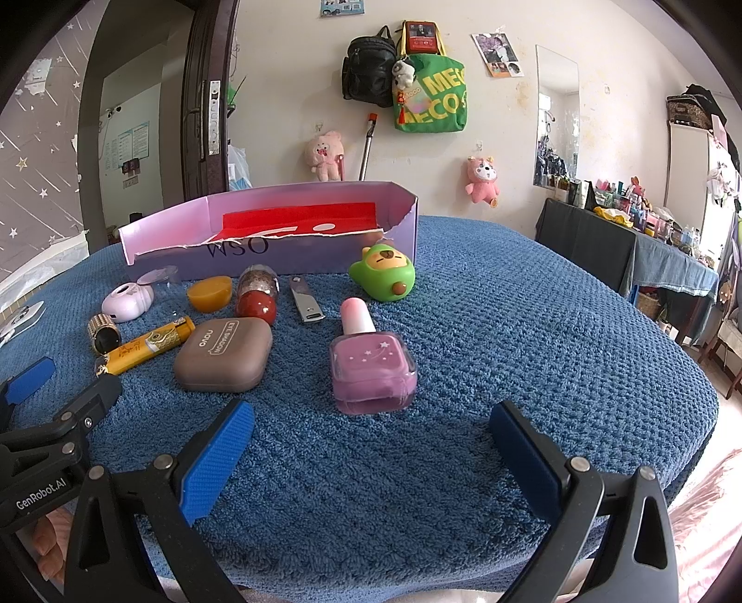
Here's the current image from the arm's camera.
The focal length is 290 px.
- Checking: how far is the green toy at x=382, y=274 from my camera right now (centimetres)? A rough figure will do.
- 19 centimetres
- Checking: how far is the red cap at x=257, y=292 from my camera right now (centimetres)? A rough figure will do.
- 17 centimetres
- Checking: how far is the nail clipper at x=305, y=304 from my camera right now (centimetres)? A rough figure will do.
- 18 centimetres
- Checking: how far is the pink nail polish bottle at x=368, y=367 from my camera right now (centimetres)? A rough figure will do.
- 11 centimetres
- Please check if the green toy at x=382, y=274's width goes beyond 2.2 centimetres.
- yep
